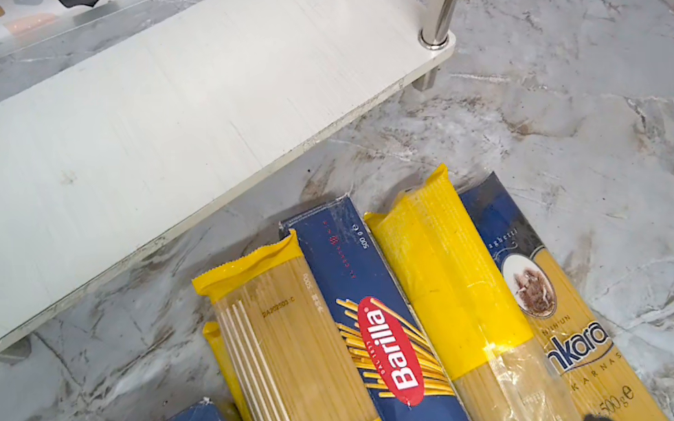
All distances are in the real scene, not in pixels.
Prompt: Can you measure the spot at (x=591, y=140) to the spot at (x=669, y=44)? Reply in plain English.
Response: The segment joining the spot at (x=591, y=140) and the spot at (x=669, y=44) has a length of 7.0 inches.

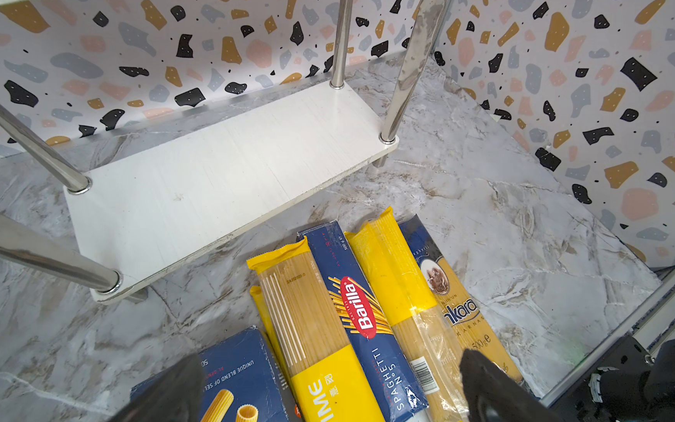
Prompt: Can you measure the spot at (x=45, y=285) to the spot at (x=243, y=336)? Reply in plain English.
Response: The segment joining the spot at (x=45, y=285) and the spot at (x=243, y=336) has a length of 12.6 inches.

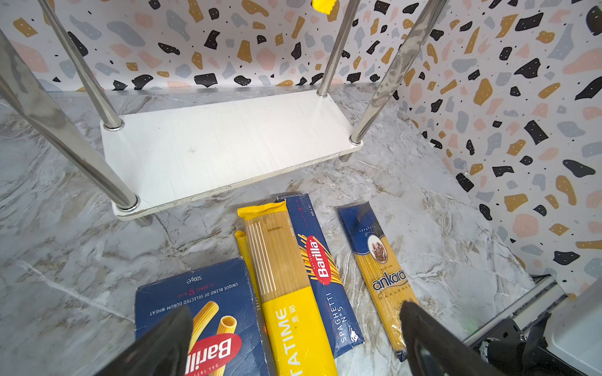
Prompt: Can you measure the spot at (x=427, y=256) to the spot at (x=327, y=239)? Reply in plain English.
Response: The segment joining the spot at (x=427, y=256) and the spot at (x=327, y=239) has a length of 9.4 inches.

